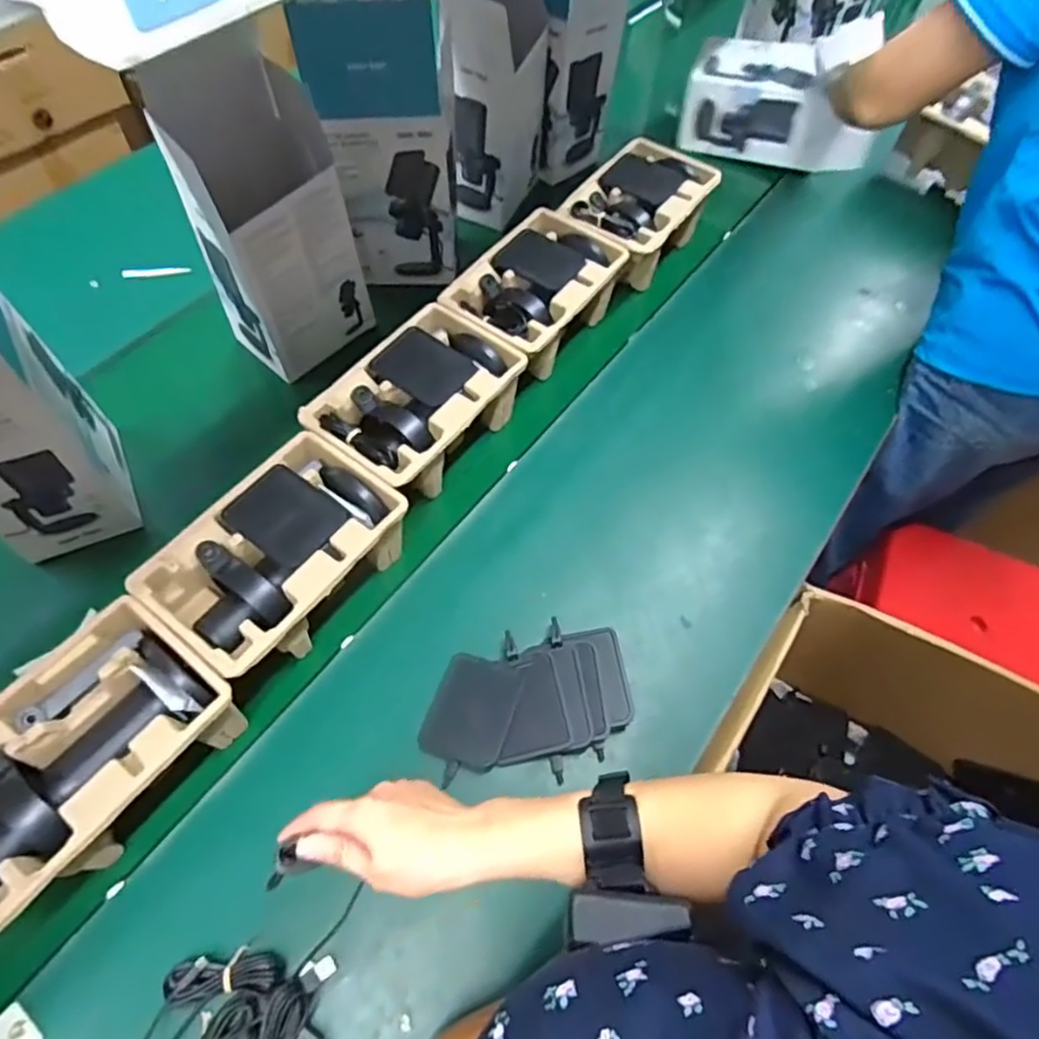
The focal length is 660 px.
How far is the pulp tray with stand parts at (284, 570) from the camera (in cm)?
65.6
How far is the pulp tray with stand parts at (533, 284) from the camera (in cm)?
87.0
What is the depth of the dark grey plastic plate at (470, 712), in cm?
63.5
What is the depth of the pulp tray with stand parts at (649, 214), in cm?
97.2
